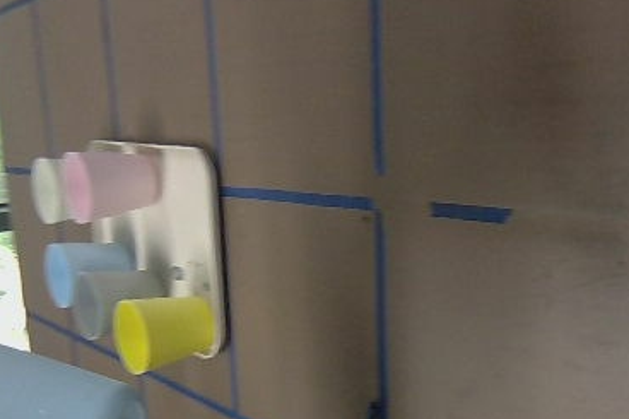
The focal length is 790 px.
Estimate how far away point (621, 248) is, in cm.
45.0
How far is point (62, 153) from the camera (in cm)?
109.4
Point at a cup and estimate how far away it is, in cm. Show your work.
Position in the image: (159, 332)
Endpoints: (115, 337), (214, 332)
Size in pixels = √((214 - 115)² + (337 - 332)²) = 99 px
Real size ≈ 10.0 cm
Depth = focal length · real size / size in pixels = 790 · 10.0 / 99 = 79.8 cm
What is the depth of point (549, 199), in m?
0.48
